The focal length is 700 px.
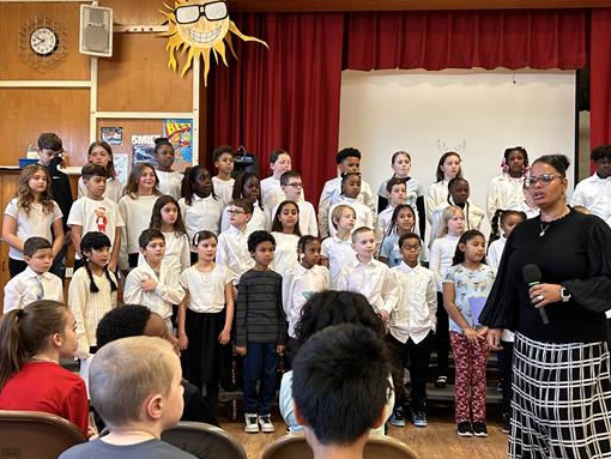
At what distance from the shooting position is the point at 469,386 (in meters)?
4.53

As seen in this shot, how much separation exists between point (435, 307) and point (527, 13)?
3748mm

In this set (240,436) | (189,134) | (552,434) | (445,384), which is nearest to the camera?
(552,434)

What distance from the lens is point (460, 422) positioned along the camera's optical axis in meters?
4.45

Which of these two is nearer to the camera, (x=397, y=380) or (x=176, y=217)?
(x=397, y=380)

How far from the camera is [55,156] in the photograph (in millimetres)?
5262

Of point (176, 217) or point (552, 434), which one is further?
point (176, 217)

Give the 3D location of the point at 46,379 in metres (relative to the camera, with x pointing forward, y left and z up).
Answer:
(2.04, 0.76, -0.44)

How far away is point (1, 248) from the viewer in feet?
20.1

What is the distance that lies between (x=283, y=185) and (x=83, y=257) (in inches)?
66.3

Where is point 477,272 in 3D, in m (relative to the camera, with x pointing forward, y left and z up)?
(4.63, -1.12, -0.28)

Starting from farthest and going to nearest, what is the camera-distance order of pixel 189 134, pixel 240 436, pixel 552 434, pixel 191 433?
1. pixel 189 134
2. pixel 240 436
3. pixel 552 434
4. pixel 191 433

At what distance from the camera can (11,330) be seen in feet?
7.12

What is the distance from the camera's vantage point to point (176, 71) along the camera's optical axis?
694cm

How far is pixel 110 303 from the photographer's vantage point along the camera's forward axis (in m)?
4.24

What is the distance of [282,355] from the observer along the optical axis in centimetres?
464

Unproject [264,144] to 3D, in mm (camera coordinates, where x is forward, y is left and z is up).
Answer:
(7317, 429, 881)

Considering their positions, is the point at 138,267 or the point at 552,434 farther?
the point at 138,267

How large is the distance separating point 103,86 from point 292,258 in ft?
10.7

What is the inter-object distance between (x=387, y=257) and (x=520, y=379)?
2516 mm

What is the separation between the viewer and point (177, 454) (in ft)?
4.42

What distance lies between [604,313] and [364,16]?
520cm

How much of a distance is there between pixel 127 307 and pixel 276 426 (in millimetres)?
2566
